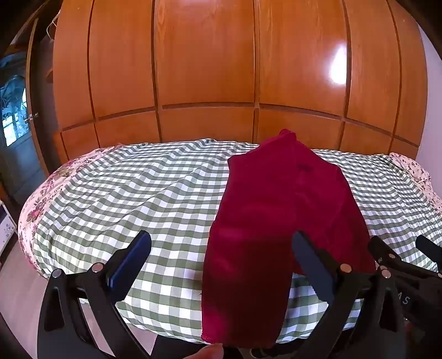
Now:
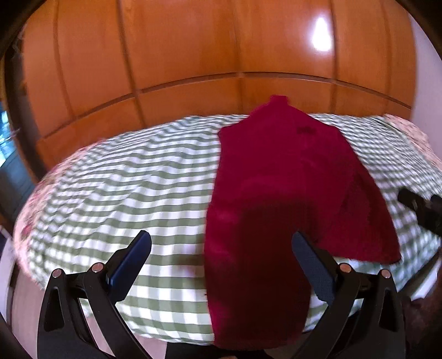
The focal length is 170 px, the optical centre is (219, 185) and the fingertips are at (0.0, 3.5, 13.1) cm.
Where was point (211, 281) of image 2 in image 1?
[207, 285]
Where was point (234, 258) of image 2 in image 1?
[230, 268]
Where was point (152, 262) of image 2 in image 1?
[158, 263]
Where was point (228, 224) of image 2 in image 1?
[228, 240]
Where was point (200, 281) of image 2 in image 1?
[198, 283]
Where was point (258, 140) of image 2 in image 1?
[262, 173]
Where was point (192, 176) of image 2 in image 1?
[201, 196]
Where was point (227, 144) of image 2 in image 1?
[236, 171]
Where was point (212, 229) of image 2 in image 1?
[213, 242]
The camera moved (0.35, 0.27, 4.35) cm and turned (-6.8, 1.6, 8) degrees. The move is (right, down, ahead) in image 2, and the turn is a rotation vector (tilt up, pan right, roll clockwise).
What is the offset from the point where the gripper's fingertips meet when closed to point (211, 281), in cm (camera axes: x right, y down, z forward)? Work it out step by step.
Same point in image 1: (207, 285)
Lens distortion: too large to triangulate
Depth ≈ 14.2 cm
Right of the camera ≈ -0.8 cm
Down from the camera ≈ 9.1 cm
Offset = (right, down, depth) − fingertips = (-0.8, 9.1, 14.2) − (0.0, 3.5, 13.1) = (-0.8, 5.6, 1.1) cm
Between the fingers? no
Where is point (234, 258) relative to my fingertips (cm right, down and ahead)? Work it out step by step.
Same point in image 1: (230, 268)
Lens distortion: too large to triangulate
Depth ≈ 15.0 cm
Right of the camera ≈ 1.4 cm
Down from the camera ≈ 6.9 cm
Offset = (right, down, depth) − fingertips = (1.4, 6.9, 15.0) − (0.0, 3.5, 13.1) = (1.4, 3.4, 1.9) cm
Between the fingers? no
